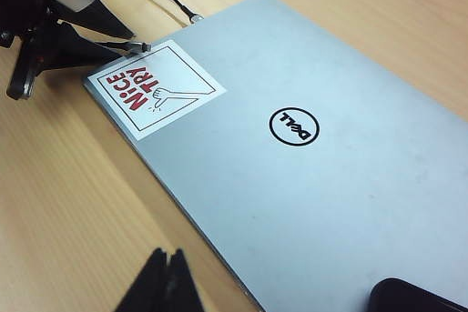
Q: If the silver laptop were pushed directly toward the centre of the photo, which way would it move in the image, left or right? Answer in JSON.
A: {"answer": "left"}
Q: If this picture were projected onto a translucent screen, which side would the silver laptop be on for someone watching from behind it: left or right? Answer in JSON.
A: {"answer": "left"}
